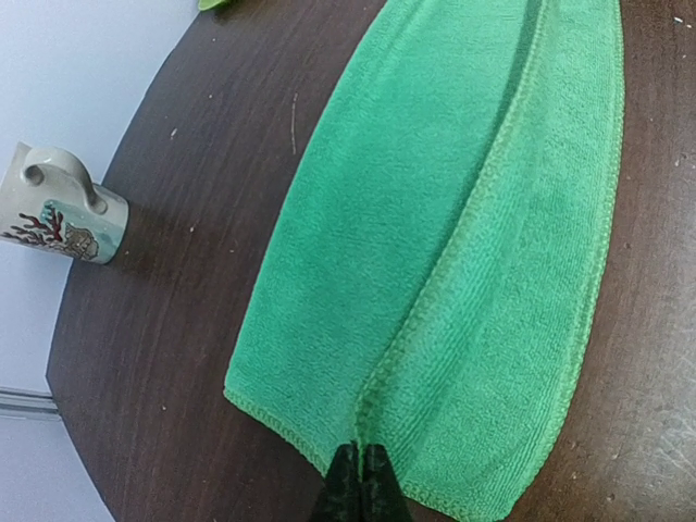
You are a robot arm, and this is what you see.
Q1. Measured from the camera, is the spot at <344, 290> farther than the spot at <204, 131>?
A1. No.

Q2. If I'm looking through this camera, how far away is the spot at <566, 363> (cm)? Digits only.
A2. 11.4

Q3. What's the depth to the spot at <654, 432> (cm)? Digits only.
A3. 9.2

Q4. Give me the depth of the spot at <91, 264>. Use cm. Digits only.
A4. 34.8

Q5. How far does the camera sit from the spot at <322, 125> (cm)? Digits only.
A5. 18.8

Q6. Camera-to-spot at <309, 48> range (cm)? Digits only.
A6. 24.3

